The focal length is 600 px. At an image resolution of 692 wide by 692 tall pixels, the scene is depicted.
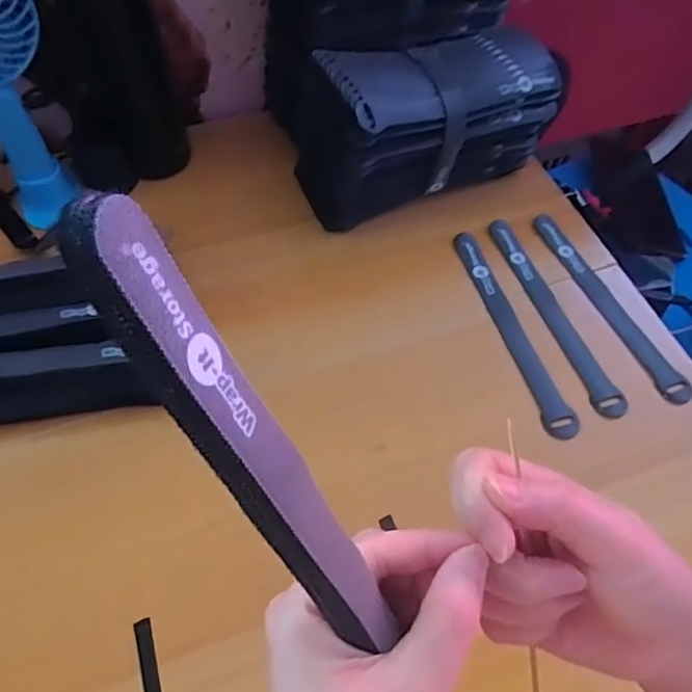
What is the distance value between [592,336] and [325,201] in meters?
0.259

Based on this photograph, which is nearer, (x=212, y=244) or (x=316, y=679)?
(x=316, y=679)

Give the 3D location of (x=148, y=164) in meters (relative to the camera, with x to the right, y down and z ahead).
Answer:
(-0.192, -0.176, 0.584)

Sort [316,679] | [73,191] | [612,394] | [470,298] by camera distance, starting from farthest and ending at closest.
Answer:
[73,191], [470,298], [612,394], [316,679]

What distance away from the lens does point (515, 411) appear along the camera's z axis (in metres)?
0.463

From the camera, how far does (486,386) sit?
475 mm

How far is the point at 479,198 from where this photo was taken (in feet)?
1.931

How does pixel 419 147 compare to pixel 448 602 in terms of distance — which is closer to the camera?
pixel 448 602

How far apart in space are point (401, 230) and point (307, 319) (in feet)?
0.416

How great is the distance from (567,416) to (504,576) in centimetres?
25.8

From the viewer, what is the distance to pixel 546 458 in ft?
1.452

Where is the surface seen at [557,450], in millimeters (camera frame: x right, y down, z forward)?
(156, 77, 443)

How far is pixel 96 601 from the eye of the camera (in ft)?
1.312

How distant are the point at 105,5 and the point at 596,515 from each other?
521 millimetres

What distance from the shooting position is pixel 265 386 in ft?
1.609

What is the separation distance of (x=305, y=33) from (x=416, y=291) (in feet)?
0.786

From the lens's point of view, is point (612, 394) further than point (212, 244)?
No

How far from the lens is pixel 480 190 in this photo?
596 millimetres

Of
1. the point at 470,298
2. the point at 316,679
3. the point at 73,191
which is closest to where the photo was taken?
the point at 316,679

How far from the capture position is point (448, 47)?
1.806 ft

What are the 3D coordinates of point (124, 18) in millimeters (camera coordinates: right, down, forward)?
(-186, -275, 504)

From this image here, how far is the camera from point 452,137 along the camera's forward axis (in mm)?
517

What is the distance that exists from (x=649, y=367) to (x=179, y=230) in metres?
0.424
